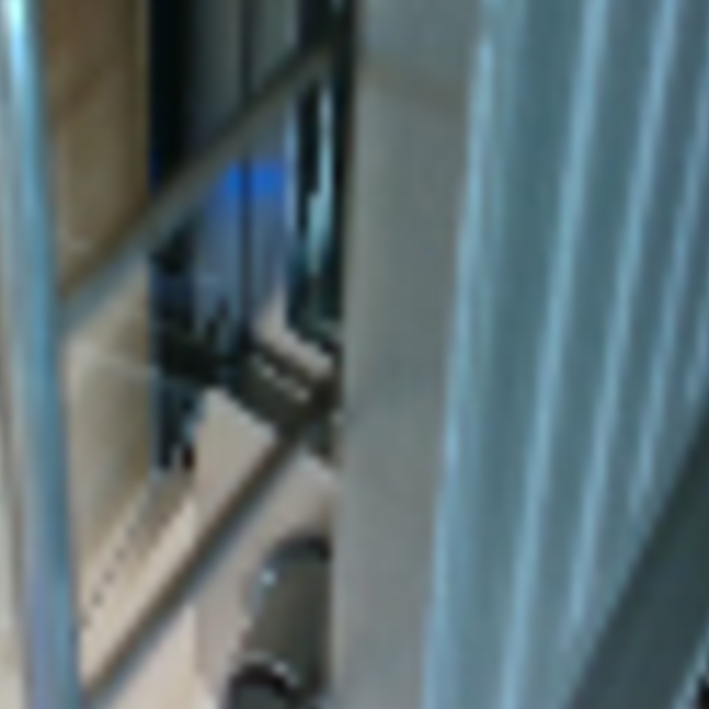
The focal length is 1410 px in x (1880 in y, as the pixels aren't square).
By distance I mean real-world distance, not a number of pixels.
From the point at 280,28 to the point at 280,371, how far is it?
57mm

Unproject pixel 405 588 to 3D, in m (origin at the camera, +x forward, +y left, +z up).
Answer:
(0.117, -0.004, -0.014)

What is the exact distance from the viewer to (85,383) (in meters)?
0.268

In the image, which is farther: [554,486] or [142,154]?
[142,154]

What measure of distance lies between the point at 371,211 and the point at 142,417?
0.193m

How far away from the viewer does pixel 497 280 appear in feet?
0.387

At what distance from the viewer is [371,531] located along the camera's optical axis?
0.115m

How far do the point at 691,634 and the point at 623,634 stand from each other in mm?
12

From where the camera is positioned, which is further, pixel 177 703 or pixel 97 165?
pixel 177 703

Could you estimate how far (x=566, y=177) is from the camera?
13.0cm

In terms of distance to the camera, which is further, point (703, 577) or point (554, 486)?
point (703, 577)

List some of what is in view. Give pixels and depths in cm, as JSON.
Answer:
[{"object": "oven pan", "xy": [680, 165], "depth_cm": 17.1}]

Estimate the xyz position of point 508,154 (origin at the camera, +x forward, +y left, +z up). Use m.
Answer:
(0.113, -0.012, 0.012)

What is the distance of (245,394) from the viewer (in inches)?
10.79

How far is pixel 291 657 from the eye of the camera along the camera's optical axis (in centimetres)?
26.7

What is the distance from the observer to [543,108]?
0.388ft

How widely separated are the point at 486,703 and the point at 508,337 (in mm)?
41

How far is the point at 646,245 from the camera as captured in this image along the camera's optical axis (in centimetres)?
16.7
